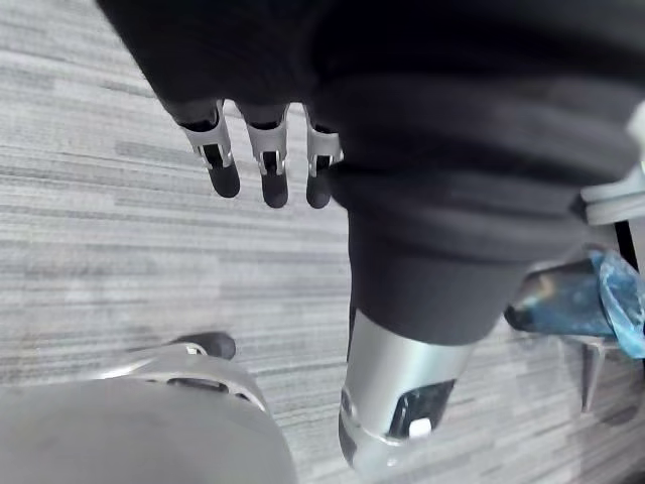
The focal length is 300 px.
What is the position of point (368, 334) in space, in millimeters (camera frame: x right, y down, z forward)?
(10, 22, 83)

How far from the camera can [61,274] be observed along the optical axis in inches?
18.25

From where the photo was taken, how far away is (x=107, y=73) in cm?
53.3

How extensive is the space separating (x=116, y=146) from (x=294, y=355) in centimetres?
48.7

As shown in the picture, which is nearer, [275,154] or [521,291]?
[275,154]

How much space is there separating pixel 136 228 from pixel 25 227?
0.141m

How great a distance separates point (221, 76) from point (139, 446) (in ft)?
0.689

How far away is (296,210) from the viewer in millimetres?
654

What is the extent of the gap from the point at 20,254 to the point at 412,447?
0.594 metres

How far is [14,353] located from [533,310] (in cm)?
112.9

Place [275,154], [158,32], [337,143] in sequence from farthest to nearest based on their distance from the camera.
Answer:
[275,154]
[337,143]
[158,32]

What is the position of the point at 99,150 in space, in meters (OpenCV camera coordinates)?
(-0.384, -0.167, 0.509)

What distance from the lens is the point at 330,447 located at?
0.602 meters

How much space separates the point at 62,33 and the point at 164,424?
668mm

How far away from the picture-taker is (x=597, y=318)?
75.9cm

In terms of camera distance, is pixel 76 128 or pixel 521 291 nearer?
pixel 76 128

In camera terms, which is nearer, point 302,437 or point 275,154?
point 275,154

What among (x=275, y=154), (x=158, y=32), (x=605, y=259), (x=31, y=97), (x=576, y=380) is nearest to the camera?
(x=158, y=32)

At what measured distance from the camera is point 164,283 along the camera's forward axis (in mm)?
522

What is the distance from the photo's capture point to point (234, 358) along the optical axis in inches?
21.62

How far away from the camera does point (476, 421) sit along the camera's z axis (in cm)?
79.7

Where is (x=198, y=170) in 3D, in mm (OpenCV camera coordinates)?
(-249, -151, 575)

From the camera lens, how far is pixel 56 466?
5.97 inches
